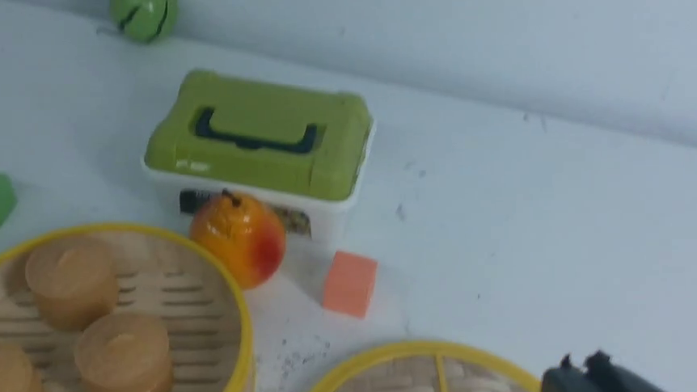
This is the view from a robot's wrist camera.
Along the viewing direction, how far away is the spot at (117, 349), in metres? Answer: It's roughly 0.475 m from the lens.
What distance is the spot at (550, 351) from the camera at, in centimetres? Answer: The spot at (550, 351) sits about 59.6 cm away.
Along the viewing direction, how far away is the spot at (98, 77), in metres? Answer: 0.821 m from the camera.
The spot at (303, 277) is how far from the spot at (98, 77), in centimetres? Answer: It comes to 37.0 cm.
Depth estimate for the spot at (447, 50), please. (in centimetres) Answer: Approximately 83.6 cm.
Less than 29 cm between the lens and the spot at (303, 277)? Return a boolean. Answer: False
